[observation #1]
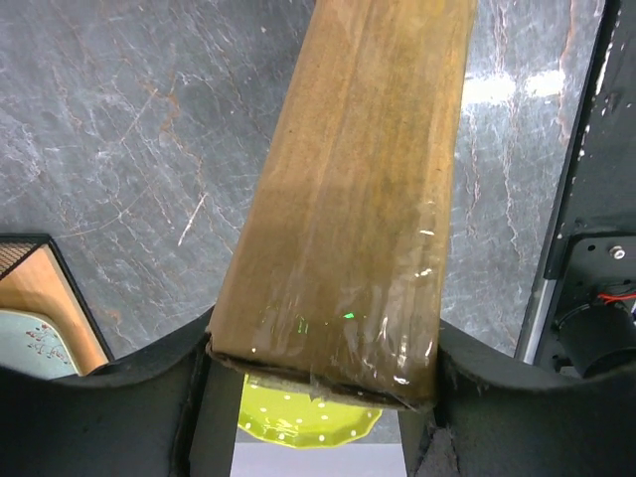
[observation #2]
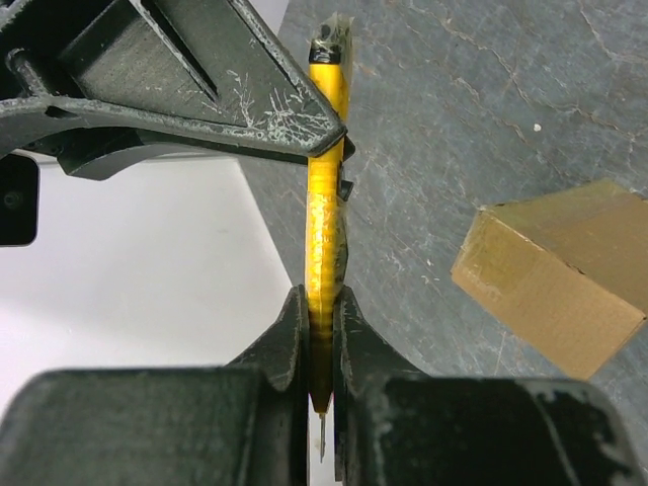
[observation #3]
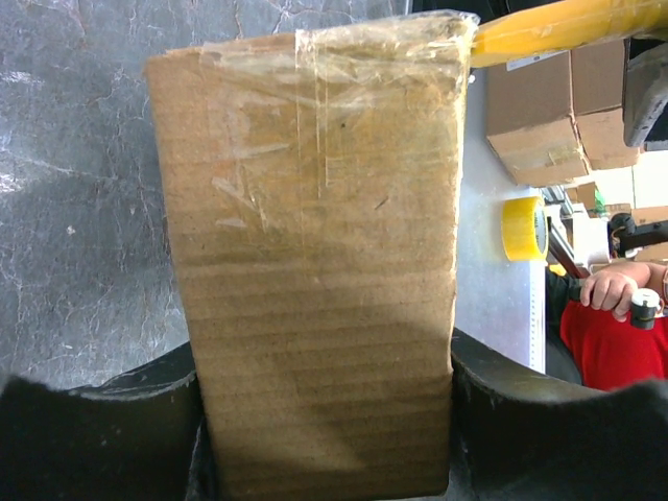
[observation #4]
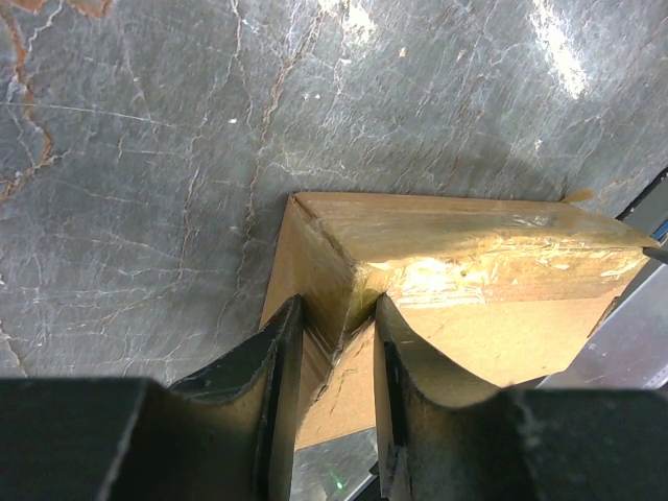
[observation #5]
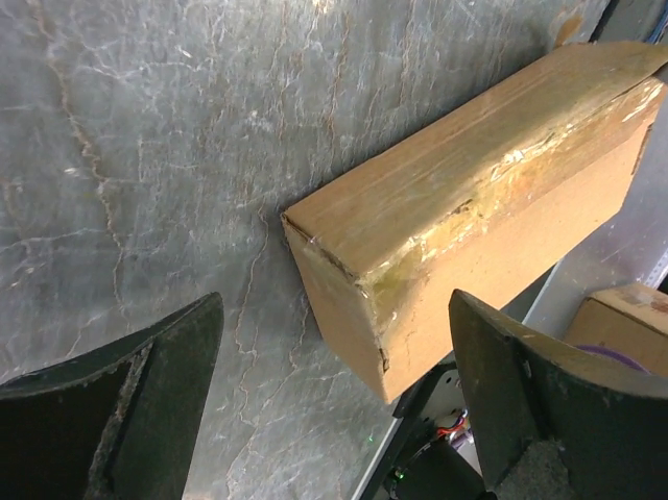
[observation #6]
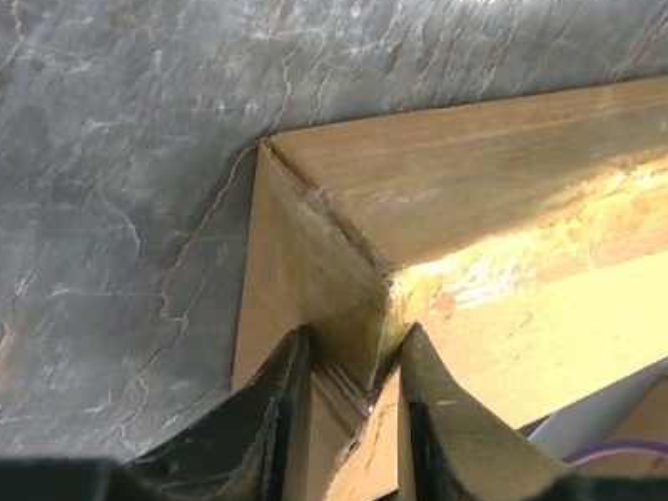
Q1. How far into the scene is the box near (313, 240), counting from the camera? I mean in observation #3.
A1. 7.4 cm

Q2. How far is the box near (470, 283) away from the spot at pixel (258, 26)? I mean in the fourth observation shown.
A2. 11.1 cm

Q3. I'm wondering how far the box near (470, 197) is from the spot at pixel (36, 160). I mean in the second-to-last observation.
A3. 13.2 cm

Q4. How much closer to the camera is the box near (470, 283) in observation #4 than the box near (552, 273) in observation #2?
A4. 4.8 cm

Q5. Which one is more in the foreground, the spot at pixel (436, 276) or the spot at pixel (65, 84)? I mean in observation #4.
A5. the spot at pixel (65, 84)

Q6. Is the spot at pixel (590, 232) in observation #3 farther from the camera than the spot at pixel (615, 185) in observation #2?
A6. yes

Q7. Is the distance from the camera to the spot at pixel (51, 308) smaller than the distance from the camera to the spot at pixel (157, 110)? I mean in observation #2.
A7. no

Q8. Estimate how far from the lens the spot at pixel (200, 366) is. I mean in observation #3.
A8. 8.0 cm

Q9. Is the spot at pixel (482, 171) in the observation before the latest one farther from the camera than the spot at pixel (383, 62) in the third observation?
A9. yes

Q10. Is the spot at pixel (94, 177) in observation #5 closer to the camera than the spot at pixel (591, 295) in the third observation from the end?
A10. yes

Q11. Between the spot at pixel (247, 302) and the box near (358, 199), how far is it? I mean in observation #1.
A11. 3.5 cm

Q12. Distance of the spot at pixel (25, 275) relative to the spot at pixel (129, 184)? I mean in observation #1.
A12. 15.7 cm

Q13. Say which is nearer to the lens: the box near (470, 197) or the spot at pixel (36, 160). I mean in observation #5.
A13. the spot at pixel (36, 160)

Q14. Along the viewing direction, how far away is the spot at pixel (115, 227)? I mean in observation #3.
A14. 17.1 cm

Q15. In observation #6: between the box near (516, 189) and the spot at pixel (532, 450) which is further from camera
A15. the box near (516, 189)

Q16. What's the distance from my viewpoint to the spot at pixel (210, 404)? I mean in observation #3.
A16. 8.2 cm

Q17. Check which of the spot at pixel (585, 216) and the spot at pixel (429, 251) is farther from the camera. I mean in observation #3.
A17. the spot at pixel (585, 216)

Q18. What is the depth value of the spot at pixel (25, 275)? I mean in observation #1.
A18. 37.9 cm

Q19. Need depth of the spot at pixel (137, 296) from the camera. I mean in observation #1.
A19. 40.9 cm

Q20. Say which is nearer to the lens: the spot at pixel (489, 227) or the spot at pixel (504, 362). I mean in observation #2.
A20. the spot at pixel (489, 227)

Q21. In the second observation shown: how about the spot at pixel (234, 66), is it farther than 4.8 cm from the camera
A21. yes

